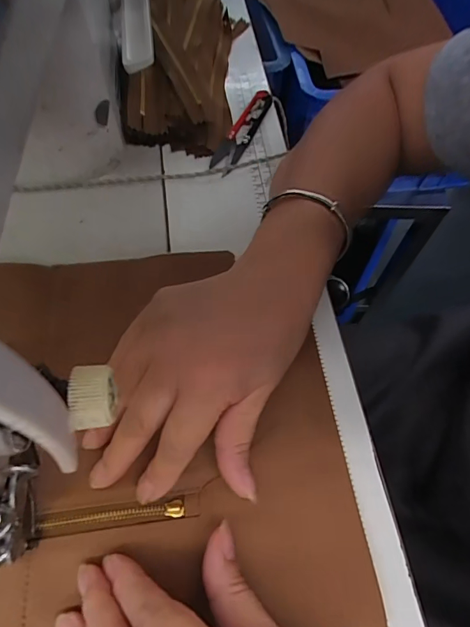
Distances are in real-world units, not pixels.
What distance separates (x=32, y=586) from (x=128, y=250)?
0.215 m

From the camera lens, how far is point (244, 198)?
0.350 meters

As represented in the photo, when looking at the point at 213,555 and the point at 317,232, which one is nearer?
the point at 213,555

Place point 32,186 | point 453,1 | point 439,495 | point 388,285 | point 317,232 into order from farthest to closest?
1. point 388,285
2. point 453,1
3. point 439,495
4. point 32,186
5. point 317,232

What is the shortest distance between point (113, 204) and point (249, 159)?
0.122 meters

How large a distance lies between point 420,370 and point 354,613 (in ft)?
0.888

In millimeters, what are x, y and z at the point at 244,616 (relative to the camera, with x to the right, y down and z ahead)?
(4, 136, 187)

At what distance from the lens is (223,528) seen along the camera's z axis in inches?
8.24

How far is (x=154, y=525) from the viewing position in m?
0.227

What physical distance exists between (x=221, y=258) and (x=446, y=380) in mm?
260

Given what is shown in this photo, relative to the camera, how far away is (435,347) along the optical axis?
42.7cm

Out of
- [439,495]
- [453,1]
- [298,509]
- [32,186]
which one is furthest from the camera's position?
[453,1]

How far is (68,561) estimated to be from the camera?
8.51 inches

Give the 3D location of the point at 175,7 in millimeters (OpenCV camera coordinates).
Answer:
(-58, -296, 403)

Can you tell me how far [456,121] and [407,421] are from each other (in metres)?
0.284

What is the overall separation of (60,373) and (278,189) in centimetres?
21.7

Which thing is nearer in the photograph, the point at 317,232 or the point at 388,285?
the point at 317,232

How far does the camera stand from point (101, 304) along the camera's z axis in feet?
0.999

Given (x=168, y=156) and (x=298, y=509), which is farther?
(x=168, y=156)

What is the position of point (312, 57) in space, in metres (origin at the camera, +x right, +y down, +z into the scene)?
(0.104, -0.341, 0.556)

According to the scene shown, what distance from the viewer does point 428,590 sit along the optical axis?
1.181 ft

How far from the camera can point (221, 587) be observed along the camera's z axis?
0.641ft

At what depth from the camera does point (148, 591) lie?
0.185m
